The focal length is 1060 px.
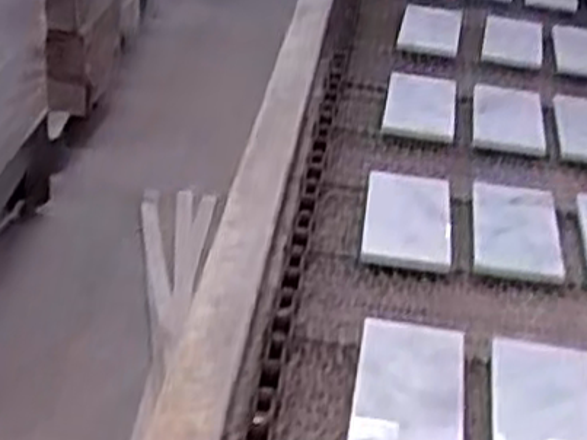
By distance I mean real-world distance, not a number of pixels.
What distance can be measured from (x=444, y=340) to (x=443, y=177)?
1.095ft

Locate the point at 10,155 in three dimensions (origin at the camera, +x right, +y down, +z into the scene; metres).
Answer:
(-0.720, -0.164, 2.764)

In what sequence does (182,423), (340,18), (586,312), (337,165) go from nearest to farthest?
(182,423)
(586,312)
(337,165)
(340,18)

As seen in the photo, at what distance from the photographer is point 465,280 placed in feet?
3.227

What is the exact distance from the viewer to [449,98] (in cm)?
136.8

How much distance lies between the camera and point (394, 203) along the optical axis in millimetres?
1077

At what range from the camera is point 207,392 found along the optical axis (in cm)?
78.8

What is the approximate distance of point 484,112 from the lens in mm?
1327

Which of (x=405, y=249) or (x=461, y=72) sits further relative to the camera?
(x=461, y=72)

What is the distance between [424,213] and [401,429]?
0.352 meters

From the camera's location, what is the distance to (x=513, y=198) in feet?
3.713

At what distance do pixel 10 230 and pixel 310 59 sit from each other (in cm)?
147.3

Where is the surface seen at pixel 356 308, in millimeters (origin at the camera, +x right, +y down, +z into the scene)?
(55, 77, 926)

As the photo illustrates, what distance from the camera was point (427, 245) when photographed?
1000 mm

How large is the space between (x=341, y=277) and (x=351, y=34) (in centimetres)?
72.5

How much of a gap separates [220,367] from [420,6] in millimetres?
1060

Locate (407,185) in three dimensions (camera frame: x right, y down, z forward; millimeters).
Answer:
(121, -36, 1128)

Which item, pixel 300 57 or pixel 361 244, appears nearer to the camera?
pixel 361 244

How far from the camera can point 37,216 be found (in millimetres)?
2850

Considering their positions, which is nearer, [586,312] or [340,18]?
[586,312]

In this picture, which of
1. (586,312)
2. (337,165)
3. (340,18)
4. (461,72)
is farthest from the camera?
(340,18)

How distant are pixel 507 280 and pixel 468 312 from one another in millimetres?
71

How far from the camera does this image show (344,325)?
898 mm
